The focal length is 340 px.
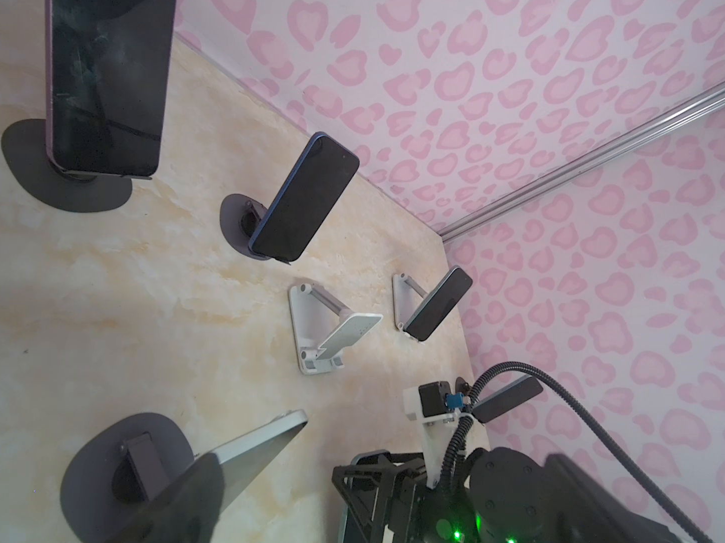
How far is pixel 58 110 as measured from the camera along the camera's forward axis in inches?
9.38

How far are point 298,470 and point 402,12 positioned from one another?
58.9 cm

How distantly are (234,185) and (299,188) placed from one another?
0.13 metres

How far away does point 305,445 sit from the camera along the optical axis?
0.39m

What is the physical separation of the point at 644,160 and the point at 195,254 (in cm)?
92.9

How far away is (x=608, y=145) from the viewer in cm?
76.7

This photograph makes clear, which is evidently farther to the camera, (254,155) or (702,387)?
(702,387)

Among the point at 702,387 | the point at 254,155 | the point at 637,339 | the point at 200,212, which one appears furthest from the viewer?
the point at 637,339

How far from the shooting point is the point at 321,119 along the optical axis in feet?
2.08

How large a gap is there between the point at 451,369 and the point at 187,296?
57.3cm

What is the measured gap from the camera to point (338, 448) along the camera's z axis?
42.0 cm

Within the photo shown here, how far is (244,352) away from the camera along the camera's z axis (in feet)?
1.22

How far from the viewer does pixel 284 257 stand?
41.8cm

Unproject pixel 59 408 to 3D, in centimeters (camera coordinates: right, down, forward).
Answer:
(-21.4, 9.2, 24.8)

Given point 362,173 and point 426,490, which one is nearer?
point 426,490

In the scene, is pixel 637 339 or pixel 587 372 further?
pixel 587 372

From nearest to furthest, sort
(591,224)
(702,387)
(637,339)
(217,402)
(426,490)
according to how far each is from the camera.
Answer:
(426,490)
(217,402)
(702,387)
(637,339)
(591,224)

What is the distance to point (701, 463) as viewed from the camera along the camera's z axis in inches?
22.65

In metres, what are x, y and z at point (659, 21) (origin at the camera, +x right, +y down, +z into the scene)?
(0.499, -0.392, 0.547)

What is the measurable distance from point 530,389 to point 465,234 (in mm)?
477

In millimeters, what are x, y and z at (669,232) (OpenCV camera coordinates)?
(656, -78, 683)

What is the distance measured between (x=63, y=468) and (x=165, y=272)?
0.530 feet

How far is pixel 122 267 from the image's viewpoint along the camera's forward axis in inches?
12.27
